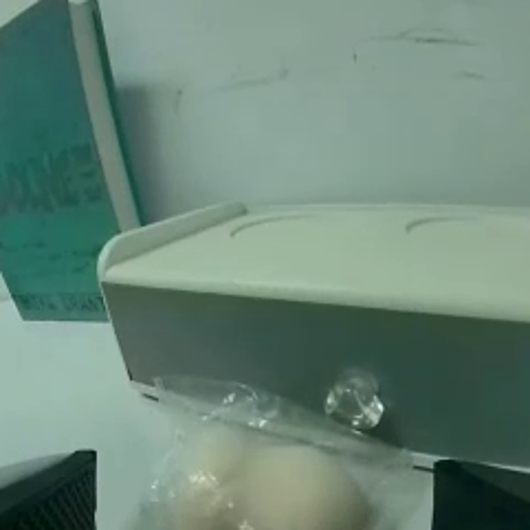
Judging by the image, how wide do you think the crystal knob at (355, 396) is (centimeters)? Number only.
1.9
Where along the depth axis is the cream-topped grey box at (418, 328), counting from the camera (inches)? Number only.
3.6
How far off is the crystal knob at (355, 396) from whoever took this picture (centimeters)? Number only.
10.5
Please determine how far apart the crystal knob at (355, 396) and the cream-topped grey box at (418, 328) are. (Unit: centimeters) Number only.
3.1
